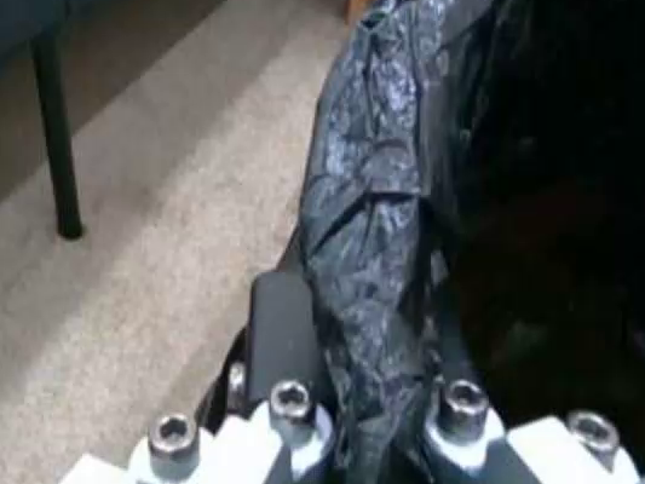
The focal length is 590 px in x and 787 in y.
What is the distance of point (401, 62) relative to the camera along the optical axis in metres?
0.128

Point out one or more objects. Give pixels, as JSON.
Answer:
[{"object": "crinkly black bag", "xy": [553, 130]}]

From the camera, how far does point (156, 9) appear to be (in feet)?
3.426

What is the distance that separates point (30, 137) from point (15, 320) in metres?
0.265

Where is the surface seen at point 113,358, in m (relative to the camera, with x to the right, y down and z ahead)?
(-0.198, 0.083, 0.546)

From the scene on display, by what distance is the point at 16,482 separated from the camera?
1.495 ft

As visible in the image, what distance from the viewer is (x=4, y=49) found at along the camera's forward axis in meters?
0.466

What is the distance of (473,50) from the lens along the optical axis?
0.135 meters

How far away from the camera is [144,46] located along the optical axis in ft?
3.124

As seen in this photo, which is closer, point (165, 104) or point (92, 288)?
point (92, 288)

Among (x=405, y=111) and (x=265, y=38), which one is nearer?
(x=405, y=111)

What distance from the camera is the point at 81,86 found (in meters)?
0.852

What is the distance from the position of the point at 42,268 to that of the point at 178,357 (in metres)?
0.178

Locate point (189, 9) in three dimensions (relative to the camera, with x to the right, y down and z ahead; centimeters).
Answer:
(-24.1, -31.5, 106.0)

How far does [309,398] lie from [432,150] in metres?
0.045

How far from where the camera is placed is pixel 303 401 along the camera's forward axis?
0.099 metres

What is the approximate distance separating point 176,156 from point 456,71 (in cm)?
67.7

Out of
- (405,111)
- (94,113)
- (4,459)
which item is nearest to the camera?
(405,111)
